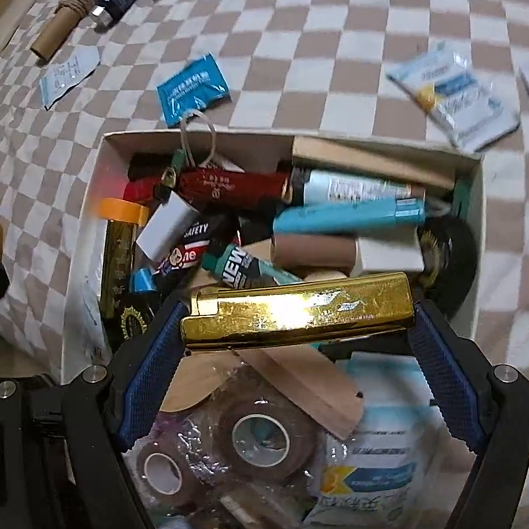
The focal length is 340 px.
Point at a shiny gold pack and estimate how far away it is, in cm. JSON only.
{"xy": [297, 310], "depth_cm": 10.6}
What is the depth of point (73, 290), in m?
0.220
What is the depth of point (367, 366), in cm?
16.3
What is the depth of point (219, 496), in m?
0.143
